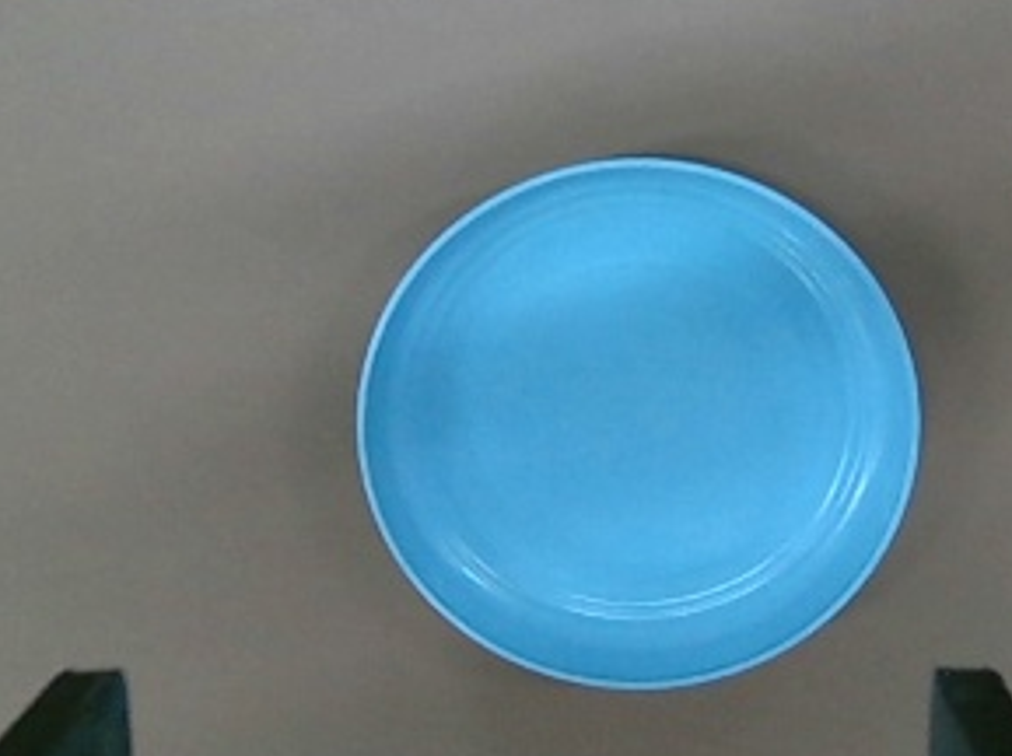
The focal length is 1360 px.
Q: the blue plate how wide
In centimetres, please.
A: My estimate is 19.6cm.
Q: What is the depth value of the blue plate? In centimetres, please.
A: 49.5cm, roughly.
